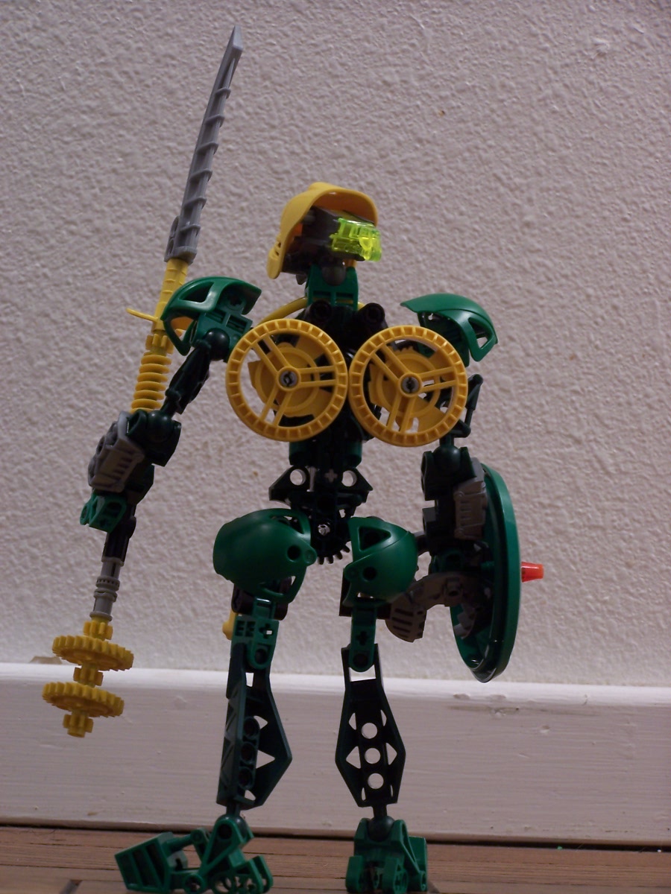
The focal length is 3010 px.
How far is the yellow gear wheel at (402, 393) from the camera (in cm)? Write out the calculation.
Edges: (407, 325), (407, 447)
Real size: about 3.7 cm
Size in the image = 447 - 325 = 122 px
Distance = focal length * real size / size in the image = 3010 * 3.7 / 122 = 91.3 cm
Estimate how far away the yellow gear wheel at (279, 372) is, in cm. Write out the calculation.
Edges: (286, 318), (286, 442)
Real size: about 3.8 cm
Size in the image = 442 - 318 = 124 px
Distance = focal length * real size / size in the image = 3010 * 3.8 / 124 = 92.2 cm
